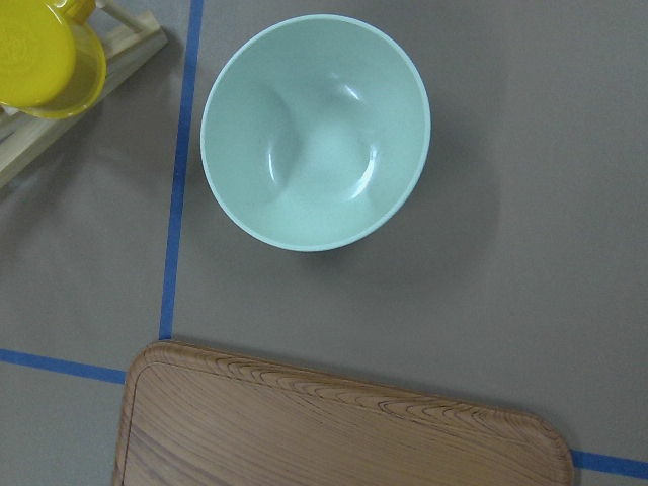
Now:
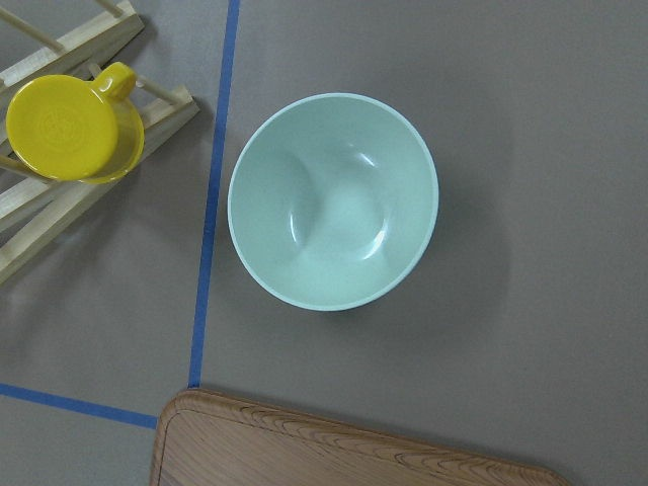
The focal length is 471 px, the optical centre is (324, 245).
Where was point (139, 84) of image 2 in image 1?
[99, 4]
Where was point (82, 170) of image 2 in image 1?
[34, 97]
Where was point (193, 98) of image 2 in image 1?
[161, 27]
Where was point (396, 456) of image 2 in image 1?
[379, 404]
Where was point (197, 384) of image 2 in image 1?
[169, 335]
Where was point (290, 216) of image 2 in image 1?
[268, 155]
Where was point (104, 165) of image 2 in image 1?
[59, 94]
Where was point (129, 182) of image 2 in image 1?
[90, 121]
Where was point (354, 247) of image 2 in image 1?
[337, 189]
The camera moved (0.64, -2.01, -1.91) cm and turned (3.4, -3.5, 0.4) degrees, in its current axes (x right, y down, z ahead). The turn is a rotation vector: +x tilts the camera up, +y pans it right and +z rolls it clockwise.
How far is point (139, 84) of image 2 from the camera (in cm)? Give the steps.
Match in image 1: (99, 4)
Lens distortion: small
With the camera's turn undone = (99, 4) rotated by (-3.4, 3.5, -0.4) degrees = (137, 45)
Disparity in y = 45 - 84 = -39 px
Pixels from centre = 45 - 245 = -200 px
Depth = (focal length * move down - pixels from centre * move ahead) / disparity = (471 * (-2.01) - (-200) * (-1.91)) / (-39) = (-946.71 - 382) / (-39) = -1328.71 / (-39) = 34.1 cm
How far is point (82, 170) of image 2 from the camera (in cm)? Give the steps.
Match in image 1: (34, 97)
Lens distortion: small
With the camera's turn undone = (34, 97) rotated by (-3.4, 3.5, -0.4) degrees = (76, 133)
Disparity in y = 133 - 170 = -37 px
Pixels from centre = 133 - 245 = -112 px
Depth = (focal length * move down - pixels from centre * move ahead) / disparity = (471 * (-2.01) - (-112) * (-1.91)) / (-37) = (-946.71 - 213.92) / (-37) = -1160.63 / (-37) = 31.4 cm
